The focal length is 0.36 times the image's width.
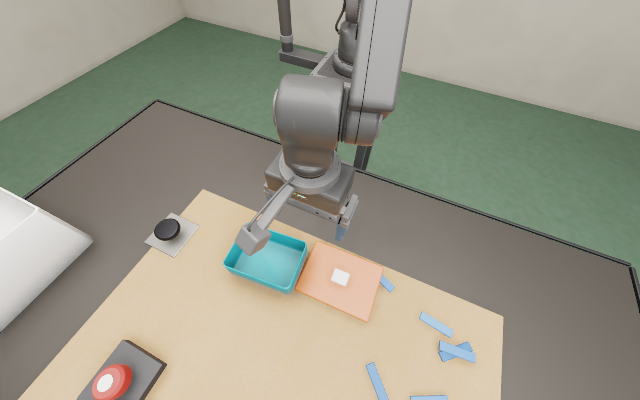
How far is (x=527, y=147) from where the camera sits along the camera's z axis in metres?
1.77

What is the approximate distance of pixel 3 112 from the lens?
180.1 cm

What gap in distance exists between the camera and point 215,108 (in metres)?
1.93

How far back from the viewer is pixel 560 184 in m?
1.59

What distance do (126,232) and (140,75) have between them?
2.26 metres

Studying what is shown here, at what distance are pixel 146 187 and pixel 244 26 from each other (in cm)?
267.1

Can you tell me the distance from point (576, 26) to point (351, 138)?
2427 millimetres

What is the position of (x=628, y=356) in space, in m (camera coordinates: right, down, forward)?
(0.571, 0.289, 0.455)

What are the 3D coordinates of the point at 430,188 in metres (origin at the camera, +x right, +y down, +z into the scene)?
(0.697, -0.072, 1.551)

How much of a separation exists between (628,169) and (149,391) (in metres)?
2.75

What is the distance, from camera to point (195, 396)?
403mm

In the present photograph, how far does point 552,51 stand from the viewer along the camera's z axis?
68.99 inches

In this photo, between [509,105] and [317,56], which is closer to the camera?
[317,56]

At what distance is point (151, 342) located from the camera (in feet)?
1.45

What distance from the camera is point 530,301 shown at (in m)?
0.50

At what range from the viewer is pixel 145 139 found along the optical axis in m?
0.73

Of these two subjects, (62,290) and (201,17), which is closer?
(62,290)

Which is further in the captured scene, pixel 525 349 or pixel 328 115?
pixel 525 349

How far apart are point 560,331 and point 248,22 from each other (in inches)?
124.65

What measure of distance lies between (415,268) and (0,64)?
2.91 metres

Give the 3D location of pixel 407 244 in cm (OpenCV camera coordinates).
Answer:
(20.2, 10.3, 56.7)

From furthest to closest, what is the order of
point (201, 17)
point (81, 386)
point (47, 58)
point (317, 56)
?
point (201, 17)
point (47, 58)
point (317, 56)
point (81, 386)

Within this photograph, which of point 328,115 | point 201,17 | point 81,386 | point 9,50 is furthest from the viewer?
point 201,17
